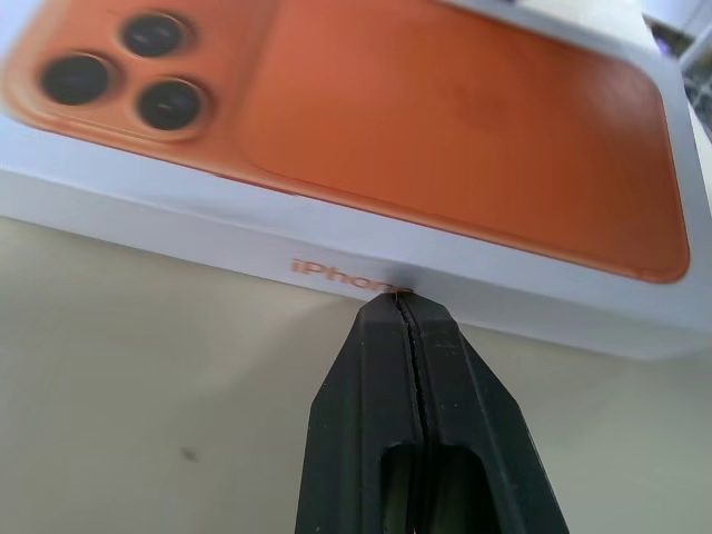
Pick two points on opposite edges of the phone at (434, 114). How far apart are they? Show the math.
Physical span: about 14.6 cm
Edges: (37, 17), (674, 173)
Span in pixels = sqrt((674 - 37)^2 + (173 - 17)^2) = 656 px
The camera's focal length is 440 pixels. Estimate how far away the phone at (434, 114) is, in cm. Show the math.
Depth = focal length * physical span / span in pixels = 440 * 14.6 / 656 = 9.8 cm
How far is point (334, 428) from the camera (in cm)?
6.1
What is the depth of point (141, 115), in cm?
8.1
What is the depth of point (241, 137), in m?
0.083
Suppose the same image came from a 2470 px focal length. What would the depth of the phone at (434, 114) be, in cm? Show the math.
Depth = focal length * physical span / span in pixels = 2470 * 14.6 / 656 = 55.0 cm
